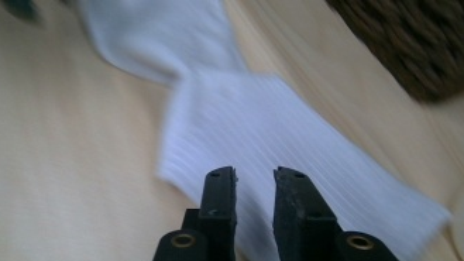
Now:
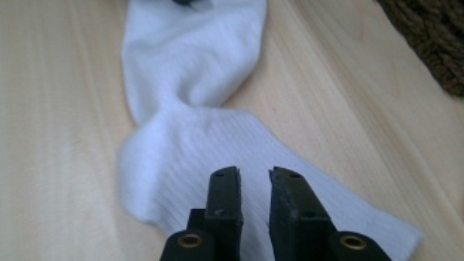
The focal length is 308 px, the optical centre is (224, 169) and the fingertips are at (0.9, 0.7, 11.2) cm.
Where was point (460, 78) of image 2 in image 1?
[426, 83]
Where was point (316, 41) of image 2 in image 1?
[274, 52]
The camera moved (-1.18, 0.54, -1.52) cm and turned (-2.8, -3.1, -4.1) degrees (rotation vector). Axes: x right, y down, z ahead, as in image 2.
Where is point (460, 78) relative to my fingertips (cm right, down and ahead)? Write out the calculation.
In image 1: (426, 83)
Lens distortion: small
Corrected for the turn = (426, 83) rotated by (2.8, 3.1, 4.1) degrees = (460, 79)
Disparity in y = 79 - 78 = 1 px, too small to triangulate
Depth: about 15.2 cm
Right of the camera: about 11.8 cm
Down from the camera: about -4.5 cm
From the fingertips = (right, down, depth) - fingertips = (11.8, -4.5, 15.2) - (0.9, 0.7, 11.2) = (10.9, -5.2, 4.0) cm
Would closing now pinch that exact spot? no
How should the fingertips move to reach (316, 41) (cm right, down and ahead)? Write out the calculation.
In image 1: (274, 52)
Lens distortion: small, but the parallax is too slight for a reliable depth
Depth: about 17.9 cm
Right of the camera = (x - centre x) * depth / focal length = (316 - 224) * 17.9 / 308 = 5.3 cm
Down from the camera = (y - centre y) * depth / focal length = (41 - 169) * 17.9 / 308 = -7.4 cm
From the fingertips = (right, down, depth) - fingertips = (5.3, -7.4, 17.9) - (0.9, 0.7, 11.2) = (4.4, -8.1, 6.7) cm
Would closing now pinch that exact spot? no
